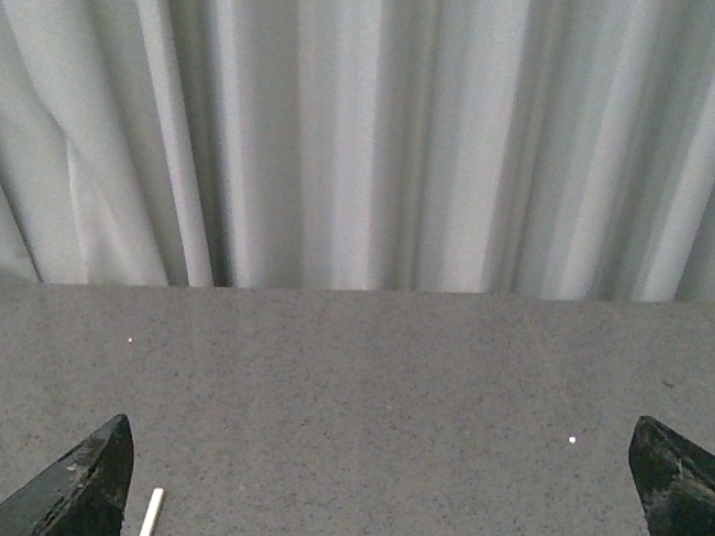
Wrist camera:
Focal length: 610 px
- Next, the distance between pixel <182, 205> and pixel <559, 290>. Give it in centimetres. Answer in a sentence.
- The vector from pixel <182, 205> to pixel <559, 290> has a length of 44.7 centimetres.
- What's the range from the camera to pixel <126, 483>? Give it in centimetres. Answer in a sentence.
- Pixel <126, 483> is at a depth of 9.3 centimetres.
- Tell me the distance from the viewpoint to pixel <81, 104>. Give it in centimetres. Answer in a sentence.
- From the lens, pixel <81, 104> is about 57.8 centimetres away.
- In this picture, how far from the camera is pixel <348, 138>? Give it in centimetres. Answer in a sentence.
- Measured from the camera, pixel <348, 138> is 64.4 centimetres away.
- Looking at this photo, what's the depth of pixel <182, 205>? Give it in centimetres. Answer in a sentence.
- From where the picture was taken, pixel <182, 205> is about 65.2 centimetres away.
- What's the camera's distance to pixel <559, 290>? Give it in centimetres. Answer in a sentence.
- Seen from the camera, pixel <559, 290> lies at a depth of 73.3 centimetres.
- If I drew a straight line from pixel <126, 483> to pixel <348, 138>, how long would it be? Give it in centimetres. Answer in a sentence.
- The distance of pixel <126, 483> from pixel <348, 138> is about 57.7 centimetres.
